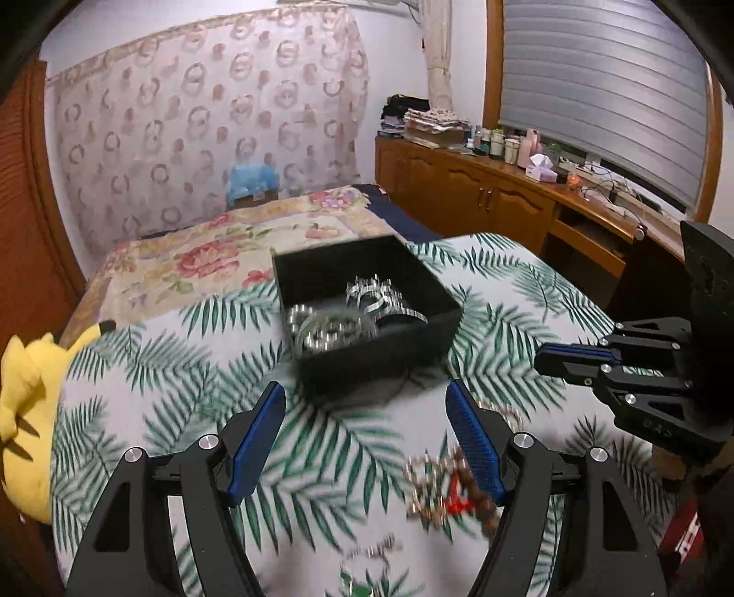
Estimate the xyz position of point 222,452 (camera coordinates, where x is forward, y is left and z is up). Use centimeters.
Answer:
(7.0, 4.4, -4.3)

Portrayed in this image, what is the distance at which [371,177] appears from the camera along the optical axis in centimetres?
213.5

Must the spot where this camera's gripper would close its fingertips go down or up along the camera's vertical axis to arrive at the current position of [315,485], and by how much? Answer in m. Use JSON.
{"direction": "down", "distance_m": 0.079}

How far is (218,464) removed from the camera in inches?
2.63

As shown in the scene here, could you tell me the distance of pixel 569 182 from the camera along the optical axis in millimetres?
1040

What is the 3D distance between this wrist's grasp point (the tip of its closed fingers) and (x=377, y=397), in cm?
8.8

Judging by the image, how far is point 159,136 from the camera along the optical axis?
1170 millimetres

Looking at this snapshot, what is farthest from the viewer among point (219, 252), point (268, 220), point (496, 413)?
point (268, 220)

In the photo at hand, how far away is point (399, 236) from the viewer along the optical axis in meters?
1.038

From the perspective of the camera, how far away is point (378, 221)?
1138mm

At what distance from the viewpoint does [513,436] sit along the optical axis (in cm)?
7.4

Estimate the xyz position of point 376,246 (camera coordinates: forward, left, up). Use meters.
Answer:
(0.286, -0.010, 0.068)

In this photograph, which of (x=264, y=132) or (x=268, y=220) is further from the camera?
(x=264, y=132)

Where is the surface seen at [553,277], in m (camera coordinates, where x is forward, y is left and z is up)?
(0.345, -0.272, 0.051)

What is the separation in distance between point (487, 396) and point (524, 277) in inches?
8.28

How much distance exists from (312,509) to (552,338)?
0.281 meters

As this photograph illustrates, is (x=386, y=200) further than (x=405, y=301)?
Yes

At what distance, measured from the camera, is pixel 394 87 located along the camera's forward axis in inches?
65.77

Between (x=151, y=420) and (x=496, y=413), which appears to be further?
(x=151, y=420)

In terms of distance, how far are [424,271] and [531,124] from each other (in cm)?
177.2

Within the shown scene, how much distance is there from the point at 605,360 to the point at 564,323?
180 mm

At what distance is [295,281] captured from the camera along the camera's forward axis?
0.889 feet

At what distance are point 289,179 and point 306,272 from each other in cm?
187.2

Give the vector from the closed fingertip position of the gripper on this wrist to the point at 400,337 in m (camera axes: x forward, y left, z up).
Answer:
(0.062, -0.023, 0.018)

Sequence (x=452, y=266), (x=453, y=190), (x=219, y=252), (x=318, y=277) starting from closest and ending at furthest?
(x=318, y=277) → (x=452, y=266) → (x=219, y=252) → (x=453, y=190)

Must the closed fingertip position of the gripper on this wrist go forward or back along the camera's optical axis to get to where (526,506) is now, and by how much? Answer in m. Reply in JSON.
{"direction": "back", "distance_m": 0.083}

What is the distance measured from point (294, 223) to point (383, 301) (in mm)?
967
